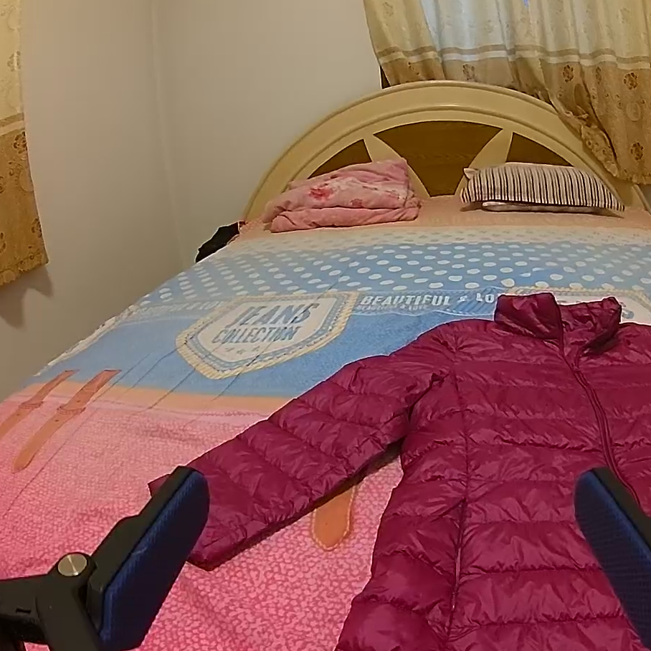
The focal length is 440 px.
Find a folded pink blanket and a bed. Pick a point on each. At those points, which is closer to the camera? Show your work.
Folded pink blanket: at (342, 196), depth ≈ 157.1 cm
Bed: at (63, 537), depth ≈ 33.9 cm
Compare the depths: 33.9 < 157.1
Answer: bed
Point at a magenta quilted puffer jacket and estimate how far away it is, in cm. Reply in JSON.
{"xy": [565, 457], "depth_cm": 38.9}
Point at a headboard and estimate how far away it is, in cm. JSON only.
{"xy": [443, 129], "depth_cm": 180.6}
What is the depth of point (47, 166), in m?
1.284
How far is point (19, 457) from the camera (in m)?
0.446
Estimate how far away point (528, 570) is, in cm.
29.2
